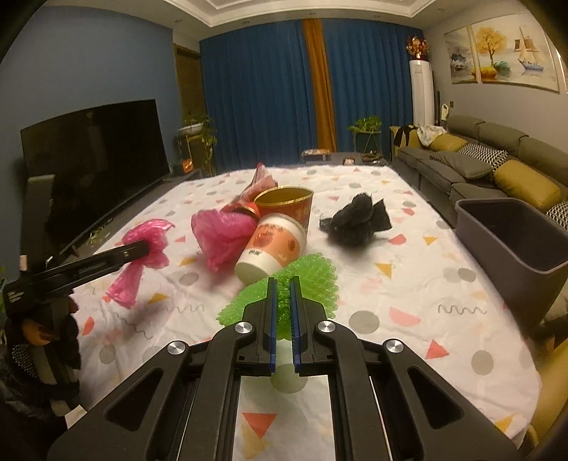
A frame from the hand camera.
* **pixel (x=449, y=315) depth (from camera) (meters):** 0.18
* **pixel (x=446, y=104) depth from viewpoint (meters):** 2.10
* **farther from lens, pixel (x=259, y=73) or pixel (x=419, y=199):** pixel (x=259, y=73)
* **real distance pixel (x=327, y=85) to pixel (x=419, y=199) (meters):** 3.06
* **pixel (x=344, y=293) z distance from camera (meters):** 0.24
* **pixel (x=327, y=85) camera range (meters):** 2.66
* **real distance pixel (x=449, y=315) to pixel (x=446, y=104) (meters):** 3.50
